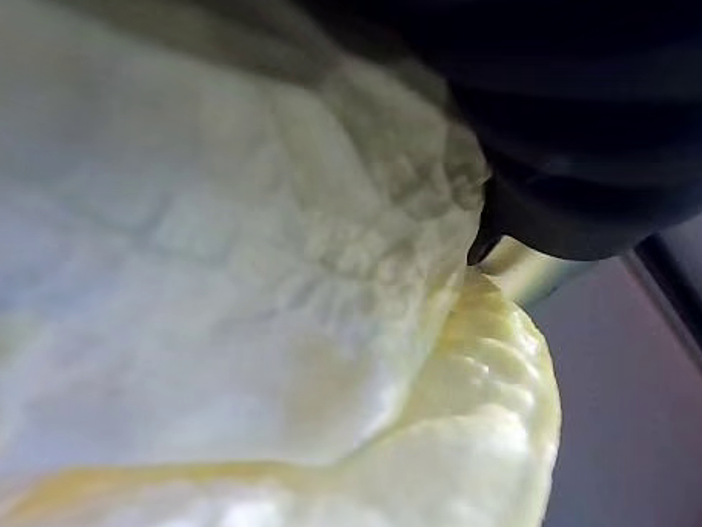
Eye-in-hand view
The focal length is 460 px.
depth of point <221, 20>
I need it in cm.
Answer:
7.7 centimetres.
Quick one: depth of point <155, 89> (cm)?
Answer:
7.5 centimetres.
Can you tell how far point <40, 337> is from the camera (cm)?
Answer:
7.3 centimetres.
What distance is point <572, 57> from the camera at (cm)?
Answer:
4.9 centimetres.
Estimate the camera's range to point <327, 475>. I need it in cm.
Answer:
9.4 centimetres.
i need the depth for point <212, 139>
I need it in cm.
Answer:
7.8 centimetres.
